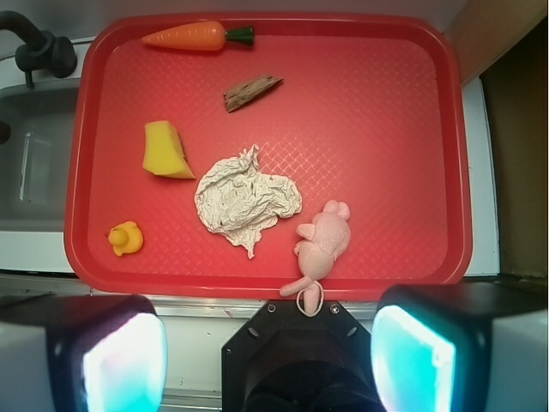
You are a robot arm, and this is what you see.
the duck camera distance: 0.281 metres
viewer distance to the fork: Not visible
